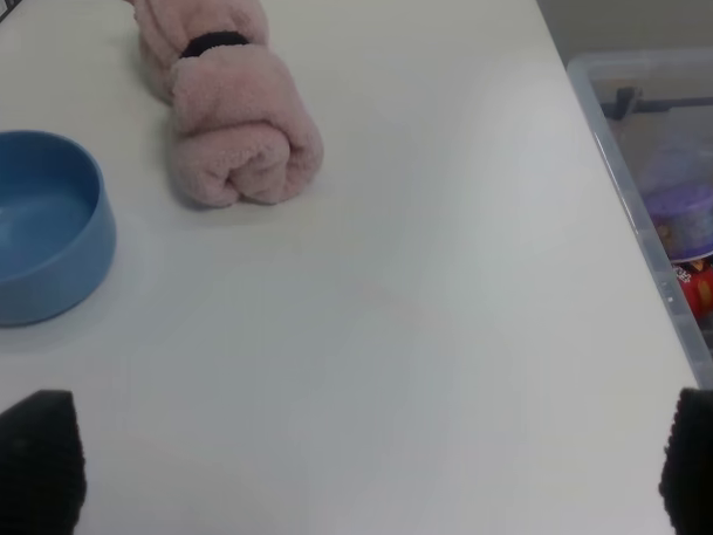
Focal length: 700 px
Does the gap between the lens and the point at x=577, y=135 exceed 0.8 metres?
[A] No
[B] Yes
A
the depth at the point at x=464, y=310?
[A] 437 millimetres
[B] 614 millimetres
A
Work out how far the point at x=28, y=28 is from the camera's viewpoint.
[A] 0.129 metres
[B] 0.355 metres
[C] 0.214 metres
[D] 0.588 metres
D
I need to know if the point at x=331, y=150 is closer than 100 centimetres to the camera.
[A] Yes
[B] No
A
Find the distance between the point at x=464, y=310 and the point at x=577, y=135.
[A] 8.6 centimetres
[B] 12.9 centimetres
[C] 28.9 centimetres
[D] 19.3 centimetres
D
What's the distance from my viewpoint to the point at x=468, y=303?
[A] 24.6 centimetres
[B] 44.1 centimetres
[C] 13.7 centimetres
B
